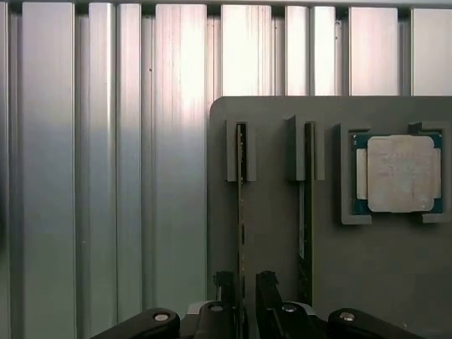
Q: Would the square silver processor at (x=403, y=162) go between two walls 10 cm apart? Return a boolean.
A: True
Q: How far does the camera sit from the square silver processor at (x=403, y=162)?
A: Around 0.183 m.
